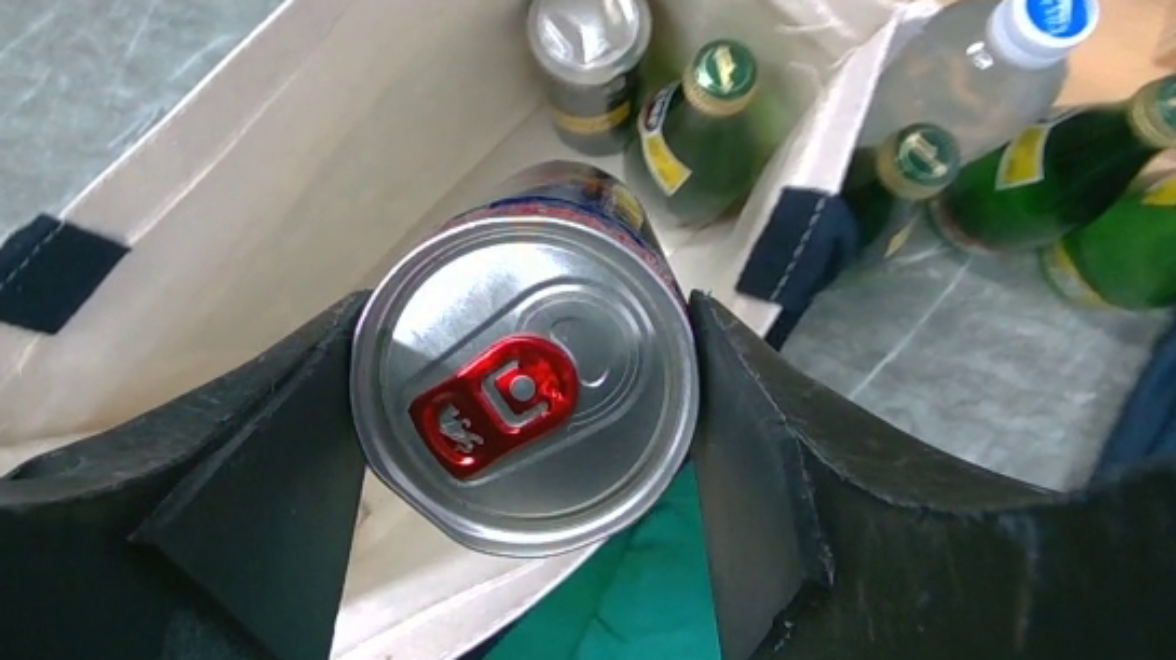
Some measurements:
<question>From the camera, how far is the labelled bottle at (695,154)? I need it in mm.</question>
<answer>Approx. 384 mm</answer>
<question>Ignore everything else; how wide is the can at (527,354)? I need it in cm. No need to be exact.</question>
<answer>Approx. 5 cm</answer>
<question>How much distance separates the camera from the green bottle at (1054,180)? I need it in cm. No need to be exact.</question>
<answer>Approx. 39 cm</answer>
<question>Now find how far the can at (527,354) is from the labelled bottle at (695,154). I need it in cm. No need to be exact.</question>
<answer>Approx. 27 cm</answer>
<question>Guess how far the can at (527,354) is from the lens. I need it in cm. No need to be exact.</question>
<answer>Approx. 12 cm</answer>
